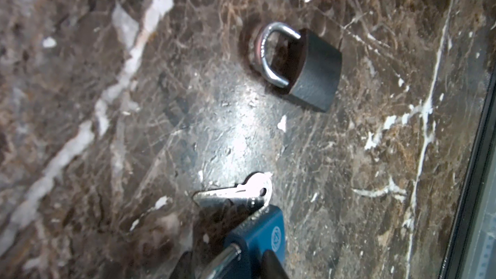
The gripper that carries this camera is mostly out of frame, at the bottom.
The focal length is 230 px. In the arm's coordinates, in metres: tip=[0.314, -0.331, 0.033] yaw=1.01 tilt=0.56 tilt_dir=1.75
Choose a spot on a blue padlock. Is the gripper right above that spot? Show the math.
Blue padlock: at (256, 239)
Going straight down, the gripper lands at: (224, 264)
Offset right in the picture ≈ 0.013 m
Offset up in the picture ≈ 0.009 m
Picture right, in the arm's axes = (cos(yaw), sin(yaw)) = (cos(1.01), sin(1.01)) = (0.532, 0.847)
Picture up, in the arm's axes = (-sin(yaw), cos(yaw)) = (-0.847, 0.532)
Move = offset right × picture right + offset up × picture up = 0.013 × (0.532, 0.847) + 0.009 × (-0.847, 0.532) = (-0.001, 0.016) m
Target = tip + move = (0.314, -0.331) + (-0.001, 0.016) = (0.313, -0.315) m
Length of the move = √((-0.001)² + 0.016²) = 0.016 m
Lined up (within 0.02 m)? 0.016 < 0.02, so yes
